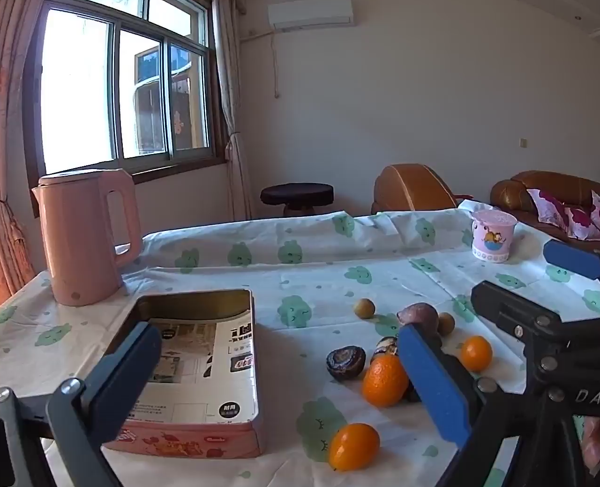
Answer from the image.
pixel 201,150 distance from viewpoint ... 2.2 meters
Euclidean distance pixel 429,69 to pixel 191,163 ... 2.3 meters
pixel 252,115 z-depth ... 2.5 meters
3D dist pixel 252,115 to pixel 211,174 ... 0.8 meters
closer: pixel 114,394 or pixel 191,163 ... pixel 114,394
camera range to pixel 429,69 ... 2.1 meters
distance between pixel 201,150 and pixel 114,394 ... 2.4 meters
